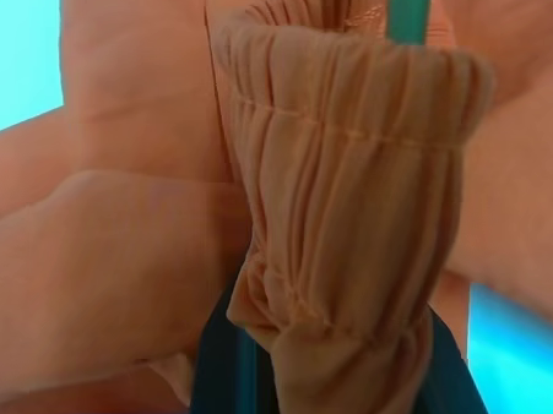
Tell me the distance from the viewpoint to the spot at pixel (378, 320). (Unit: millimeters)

I'd say 57 mm.

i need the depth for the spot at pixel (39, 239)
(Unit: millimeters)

I'd estimate 85 mm.

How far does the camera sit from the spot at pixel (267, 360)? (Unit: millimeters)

It's about 63 mm away.

